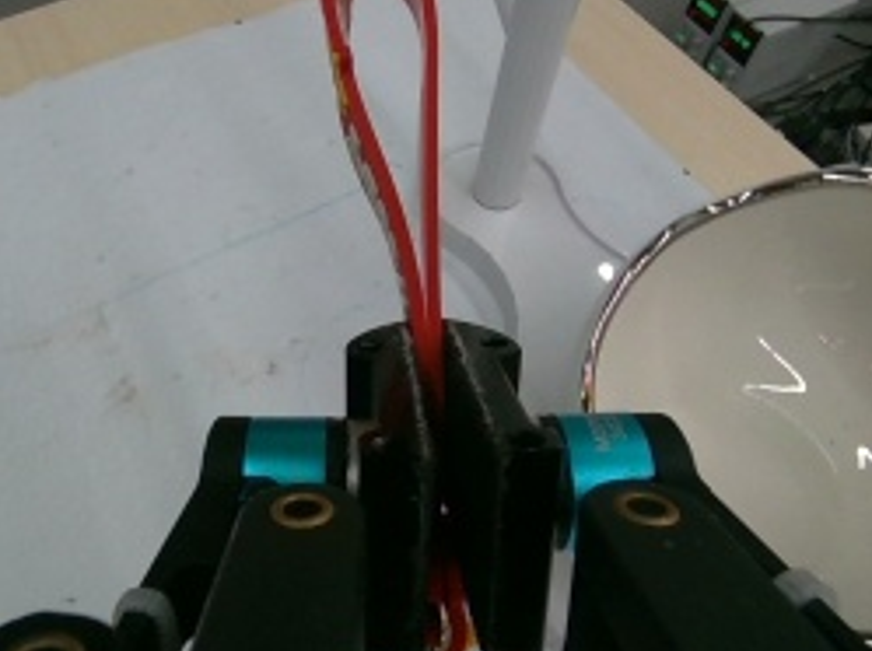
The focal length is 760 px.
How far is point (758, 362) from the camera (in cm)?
24.5
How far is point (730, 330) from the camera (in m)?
0.24
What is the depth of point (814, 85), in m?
1.31
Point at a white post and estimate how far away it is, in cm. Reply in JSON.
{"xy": [534, 64], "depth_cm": 25.5}
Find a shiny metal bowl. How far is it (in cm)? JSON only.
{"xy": [828, 414], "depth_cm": 24.1}
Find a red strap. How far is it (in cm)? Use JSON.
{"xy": [386, 99], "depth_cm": 36.5}
